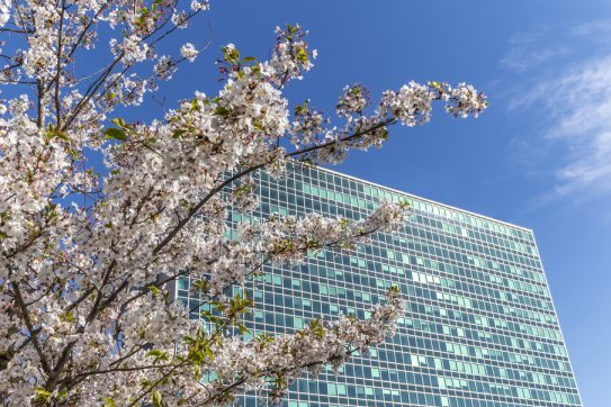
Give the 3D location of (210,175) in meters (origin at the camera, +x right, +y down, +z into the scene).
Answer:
(-1.14, -0.33, 6.67)

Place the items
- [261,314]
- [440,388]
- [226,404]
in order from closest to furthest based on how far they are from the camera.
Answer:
[226,404] < [261,314] < [440,388]

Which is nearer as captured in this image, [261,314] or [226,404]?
[226,404]

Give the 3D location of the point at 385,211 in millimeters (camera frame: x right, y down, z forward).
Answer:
(1714, 181, 11877)

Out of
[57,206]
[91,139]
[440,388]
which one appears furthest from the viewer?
[440,388]

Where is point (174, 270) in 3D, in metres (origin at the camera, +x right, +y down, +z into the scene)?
(-2.28, 1.17, 9.69)

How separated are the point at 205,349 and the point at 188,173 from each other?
2126 millimetres

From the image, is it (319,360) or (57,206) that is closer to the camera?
(57,206)

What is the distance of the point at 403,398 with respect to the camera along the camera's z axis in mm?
68830

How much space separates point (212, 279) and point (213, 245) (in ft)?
2.08

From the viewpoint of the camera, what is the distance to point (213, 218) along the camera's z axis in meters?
11.4

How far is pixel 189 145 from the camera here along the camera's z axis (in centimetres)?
603

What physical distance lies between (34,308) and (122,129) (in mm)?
3581

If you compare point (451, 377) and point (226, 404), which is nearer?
point (226, 404)

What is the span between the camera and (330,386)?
207ft

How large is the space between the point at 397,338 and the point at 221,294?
66795 mm

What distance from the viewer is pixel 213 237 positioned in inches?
429

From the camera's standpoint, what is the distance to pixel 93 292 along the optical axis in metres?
8.69

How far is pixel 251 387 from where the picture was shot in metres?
9.71

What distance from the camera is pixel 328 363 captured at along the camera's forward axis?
10693 millimetres

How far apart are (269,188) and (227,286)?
6281 cm

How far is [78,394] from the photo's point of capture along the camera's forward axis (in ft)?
32.0

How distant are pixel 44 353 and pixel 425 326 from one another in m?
74.0
